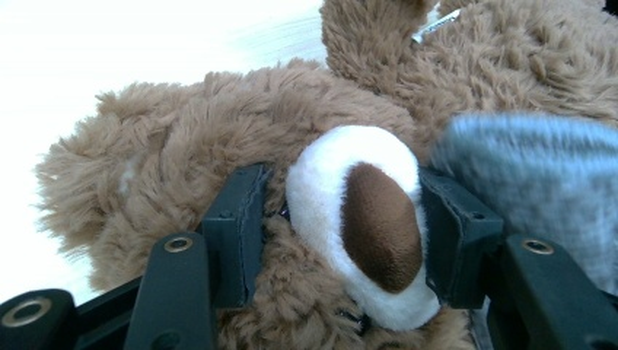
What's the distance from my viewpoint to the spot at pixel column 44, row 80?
180mm
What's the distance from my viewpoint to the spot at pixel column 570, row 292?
52mm
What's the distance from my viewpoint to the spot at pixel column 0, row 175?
155mm
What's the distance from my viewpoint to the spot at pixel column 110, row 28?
204mm
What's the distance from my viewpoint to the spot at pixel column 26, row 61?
181mm
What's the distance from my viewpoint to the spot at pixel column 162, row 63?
206mm
